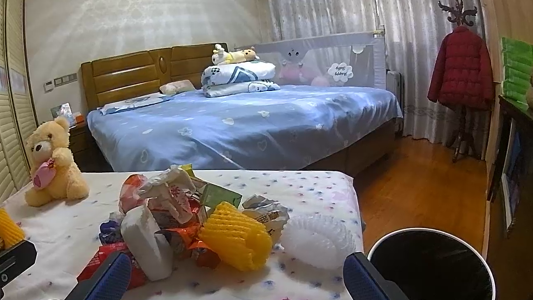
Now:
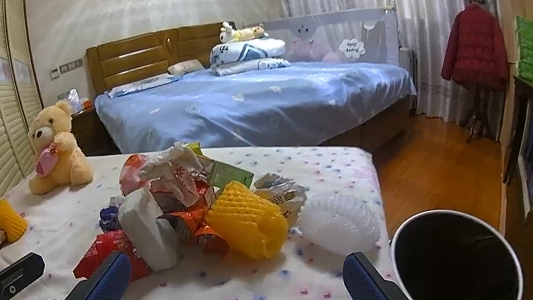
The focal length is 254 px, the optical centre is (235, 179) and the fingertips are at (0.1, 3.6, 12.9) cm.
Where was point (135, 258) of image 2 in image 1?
[133, 267]
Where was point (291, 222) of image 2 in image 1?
[275, 239]
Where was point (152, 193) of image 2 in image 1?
[150, 210]
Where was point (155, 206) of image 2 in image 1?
[153, 222]
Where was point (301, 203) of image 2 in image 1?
[284, 222]
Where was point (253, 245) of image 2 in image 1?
[241, 259]
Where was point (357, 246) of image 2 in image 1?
[333, 260]
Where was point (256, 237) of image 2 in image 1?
[244, 252]
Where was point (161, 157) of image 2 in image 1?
[159, 178]
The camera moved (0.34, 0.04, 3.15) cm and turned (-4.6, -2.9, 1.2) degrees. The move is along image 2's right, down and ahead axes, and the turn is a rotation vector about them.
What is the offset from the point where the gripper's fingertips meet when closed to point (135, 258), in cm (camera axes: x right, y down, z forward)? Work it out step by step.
Same point in image 1: (133, 267)
Lens distortion: large, but it has little effect on this depth
With the camera's turn undone = (133, 267) rotated by (4.6, 2.9, -1.2) degrees = (151, 245)
Parallax in x = 151 − 135 = 16 px
Pixels from centre = 151 − 235 = -84 px
Depth = (focal length × move right − pixels from centre × move ahead) / parallax = (254 × 0.34 − (-84) × 3.15) / 16 = (86.36 − (-264.6)) / 16 = 350.96 / 16 = 21.9 cm
Right of the camera ≈ -9.5 cm
Down from the camera ≈ 7.5 cm
Offset = (right, down, depth) − fingertips = (-9.5, 7.5, 21.9) − (0.1, 3.6, 12.9) = (-9.6, 3.9, 9.0) cm
Between the fingers? no
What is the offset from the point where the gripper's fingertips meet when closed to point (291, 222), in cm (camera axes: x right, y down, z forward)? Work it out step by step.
Same point in image 1: (275, 239)
Lens distortion: small
With the camera's turn undone = (275, 239) rotated by (4.6, 2.9, -1.2) degrees = (289, 217)
Parallax in y = 217 − 222 = -5 px, too small to triangulate
Depth ≈ 25.3 cm
Right of the camera ≈ 5.7 cm
Down from the camera ≈ 4.4 cm
Offset = (right, down, depth) − fingertips = (5.7, 4.4, 25.3) − (0.1, 3.6, 12.9) = (5.6, 0.8, 12.4) cm
Between the fingers? no
